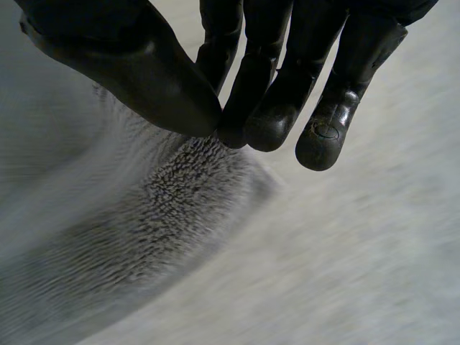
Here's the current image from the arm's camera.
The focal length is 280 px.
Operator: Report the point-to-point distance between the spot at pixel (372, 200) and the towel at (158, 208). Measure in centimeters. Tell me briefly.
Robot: Roughly 49 centimeters.
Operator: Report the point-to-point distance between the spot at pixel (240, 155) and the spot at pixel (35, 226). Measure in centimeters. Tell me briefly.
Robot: Roughly 41 centimeters.
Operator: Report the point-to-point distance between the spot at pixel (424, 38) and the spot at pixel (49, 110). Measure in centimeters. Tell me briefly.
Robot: Roughly 96 centimeters.
